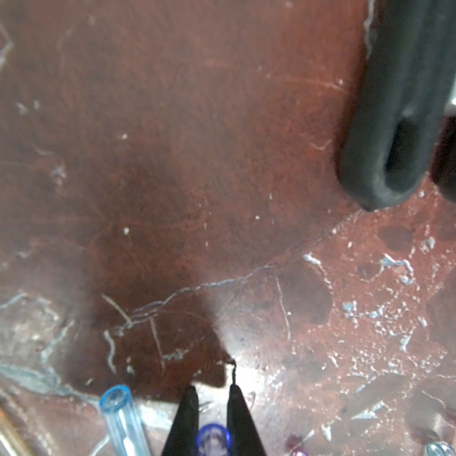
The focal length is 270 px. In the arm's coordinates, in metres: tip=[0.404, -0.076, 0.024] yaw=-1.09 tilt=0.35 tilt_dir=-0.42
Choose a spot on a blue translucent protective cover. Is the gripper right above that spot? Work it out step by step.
Blue translucent protective cover: at (213, 448)
Where the gripper would land: (212, 395)
Error right in the image ≈ -0.004 m
Error up in the image ≈ -0.005 m
Image right, in the arm's axes = (cos(yaw), sin(yaw)) = (cos(-1.09), sin(-1.09)) = (0.462, -0.887)
Image up, in the arm's axes = (-sin(yaw), cos(yaw)) = (0.887, 0.462)
Move = error right × image right + error up × image up = -0.004 × (0.462, -0.887) + (-0.005) × (0.887, 0.462) = (-0.006, 0.001) m
Target = tip + move = (0.404, -0.076) + (-0.006, 0.001) = (0.398, -0.075) m
Distance to move = √((-0.006)² + 0.001²) = 0.006 m
Lined up (within 0.02 m)? 0.006 < 0.02, so yes
